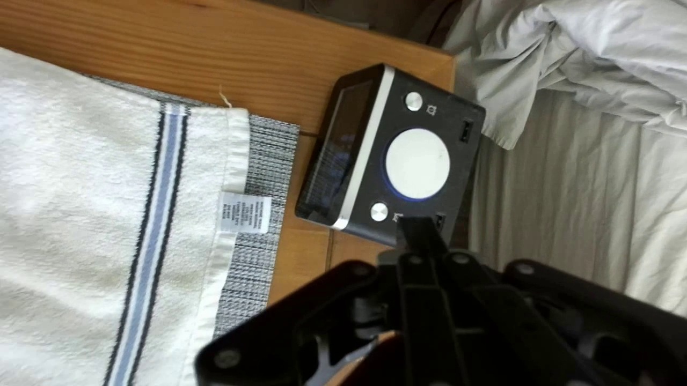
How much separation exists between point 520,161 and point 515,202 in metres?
0.06

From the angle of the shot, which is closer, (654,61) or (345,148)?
(345,148)

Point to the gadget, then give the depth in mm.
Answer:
(384,153), 210 mm

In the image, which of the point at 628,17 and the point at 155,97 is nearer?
the point at 155,97

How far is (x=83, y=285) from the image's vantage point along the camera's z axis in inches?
8.95

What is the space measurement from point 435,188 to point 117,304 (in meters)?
0.20

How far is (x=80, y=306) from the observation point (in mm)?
227

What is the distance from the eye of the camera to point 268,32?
0.26 metres

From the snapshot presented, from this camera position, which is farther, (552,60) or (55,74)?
(552,60)

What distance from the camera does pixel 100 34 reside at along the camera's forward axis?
23.1 cm

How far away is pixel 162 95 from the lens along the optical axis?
24.0 centimetres

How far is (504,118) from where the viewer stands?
517 mm

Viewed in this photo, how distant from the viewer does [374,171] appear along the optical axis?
211 mm

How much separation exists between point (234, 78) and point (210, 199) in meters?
0.08

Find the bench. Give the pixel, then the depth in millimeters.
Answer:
(257, 59), 256 millimeters

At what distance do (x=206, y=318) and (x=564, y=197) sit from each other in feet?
1.43

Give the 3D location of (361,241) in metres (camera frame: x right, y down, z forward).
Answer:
(0.011, 0.033, 0.282)

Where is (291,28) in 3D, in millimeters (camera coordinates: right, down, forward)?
(-37, -112, 262)

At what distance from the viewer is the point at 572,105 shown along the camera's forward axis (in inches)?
19.04

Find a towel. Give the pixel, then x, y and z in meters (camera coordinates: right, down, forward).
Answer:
(97, 214), at (-0.145, 0.011, 0.230)

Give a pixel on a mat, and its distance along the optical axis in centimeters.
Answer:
(268, 171), 26.0 centimeters
